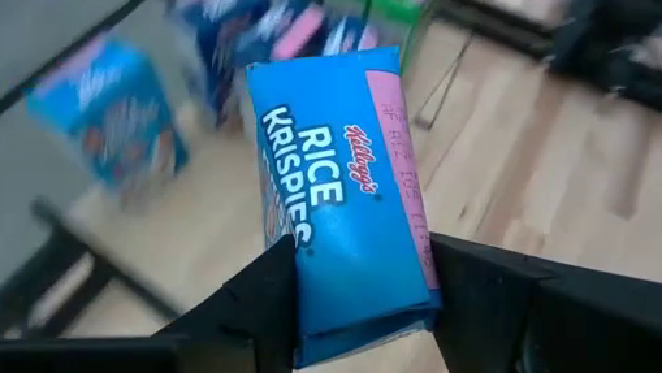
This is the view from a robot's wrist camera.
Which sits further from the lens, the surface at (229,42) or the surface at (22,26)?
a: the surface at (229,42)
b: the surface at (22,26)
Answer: b
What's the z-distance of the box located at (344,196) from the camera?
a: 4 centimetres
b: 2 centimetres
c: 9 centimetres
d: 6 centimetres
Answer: c
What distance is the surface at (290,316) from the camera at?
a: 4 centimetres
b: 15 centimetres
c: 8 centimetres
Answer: c
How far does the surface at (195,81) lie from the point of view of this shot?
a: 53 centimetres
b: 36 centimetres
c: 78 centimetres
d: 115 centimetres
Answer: b
